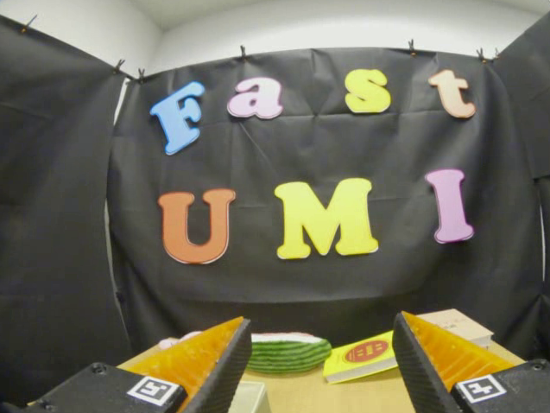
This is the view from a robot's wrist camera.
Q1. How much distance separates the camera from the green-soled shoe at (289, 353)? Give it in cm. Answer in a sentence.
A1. The green-soled shoe at (289, 353) sits 65.7 centimeters from the camera.

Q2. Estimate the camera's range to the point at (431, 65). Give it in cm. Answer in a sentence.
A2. The camera is separated from the point at (431, 65) by 111.2 centimeters.

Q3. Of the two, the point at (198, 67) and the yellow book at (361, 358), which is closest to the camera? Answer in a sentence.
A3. Comparing how far the point at (198, 67) and the yellow book at (361, 358) are from the camera, the nearer is the yellow book at (361, 358).

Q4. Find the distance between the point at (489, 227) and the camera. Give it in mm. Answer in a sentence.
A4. The point at (489, 227) sits 897 millimeters from the camera.

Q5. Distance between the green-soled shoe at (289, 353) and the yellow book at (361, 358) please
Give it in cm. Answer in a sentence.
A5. Taking depth into account, the green-soled shoe at (289, 353) and the yellow book at (361, 358) are 19.3 centimeters apart.

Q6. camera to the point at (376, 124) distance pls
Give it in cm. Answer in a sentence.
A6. The camera is separated from the point at (376, 124) by 109.3 centimeters.

